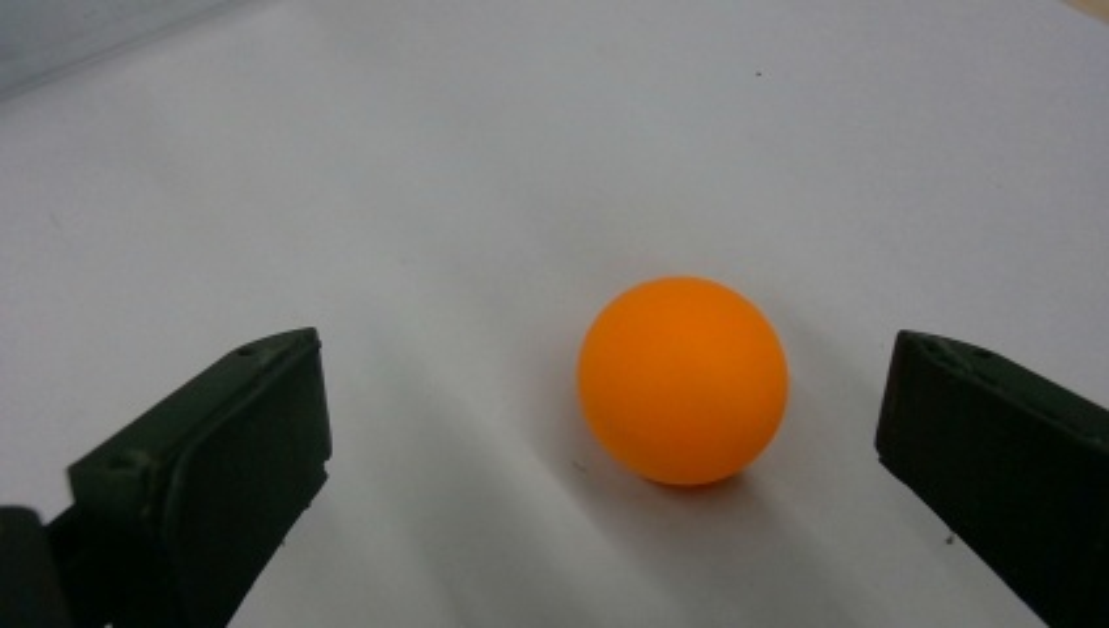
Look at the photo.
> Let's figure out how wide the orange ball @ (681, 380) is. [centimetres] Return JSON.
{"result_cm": 3.8}
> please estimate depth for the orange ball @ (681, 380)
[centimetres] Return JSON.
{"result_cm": 9.5}
